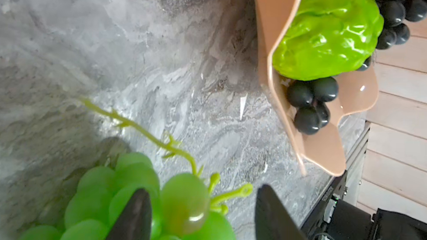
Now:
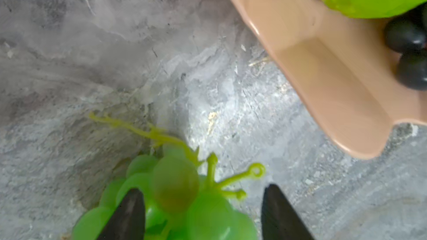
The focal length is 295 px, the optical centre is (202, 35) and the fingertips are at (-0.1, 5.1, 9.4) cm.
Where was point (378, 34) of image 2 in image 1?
[283, 90]
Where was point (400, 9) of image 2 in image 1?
[315, 77]
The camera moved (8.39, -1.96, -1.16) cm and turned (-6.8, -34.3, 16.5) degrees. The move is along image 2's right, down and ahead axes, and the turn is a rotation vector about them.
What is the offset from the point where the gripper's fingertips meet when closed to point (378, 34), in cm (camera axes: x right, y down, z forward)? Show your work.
Same point in image 1: (283, 90)
Lens distortion: small
Without the rotation = (283, 90) rotated by (6.8, 34.3, -16.5) degrees = (559, 0)
Disparity in x = 559 - 378 = 181 px
Pixels from centre = 559 - 202 = 357 px
Depth = (focal length * move right - pixels from centre * move ahead) / disparity = (295 * 8.39 - 357 * (-1.16)) / 181 = (2475.05 - (-414.12)) / 181 = 2889.17 / 181 = 16.0 cm
Right of the camera = (x - centre x) * depth / focal length = (378 - 202) * 16.0 / 295 = 9.5 cm
Down from the camera = (y - centre y) * depth / focal length = (34 - 35) * 16.0 / 295 = -0.1 cm
Offset = (right, down, depth) - fingertips = (9.5, -0.1, 16.0) - (-0.1, 5.1, 9.4) = (9.6, -5.2, 6.6) cm
Between the fingers? no
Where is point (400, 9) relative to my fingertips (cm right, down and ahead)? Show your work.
Same point in image 1: (315, 77)
Lens distortion: small
Without the rotation = (315, 77) rotated by (6.8, 34.3, -16.5) degrees = (632, -36)
Disparity in x = 632 - 400 = 232 px
Pixels from centre = 632 - 202 = 430 px
Depth = (focal length * move right - pixels from centre * move ahead) / disparity = (295 * 8.39 - 430 * (-1.16)) / 232 = (2475.05 - (-498.8)) / 232 = 2973.85 / 232 = 12.8 cm
Right of the camera = (x - centre x) * depth / focal length = (400 - 202) * 12.8 / 295 = 8.6 cm
Down from the camera = (y - centre y) * depth / focal length = (9 - 35) * 12.8 / 295 = -1.1 cm
Offset = (right, down, depth) - fingertips = (8.6, -1.1, 12.8) - (-0.1, 5.1, 9.4) = (8.7, -6.2, 3.4) cm
Between the fingers? no
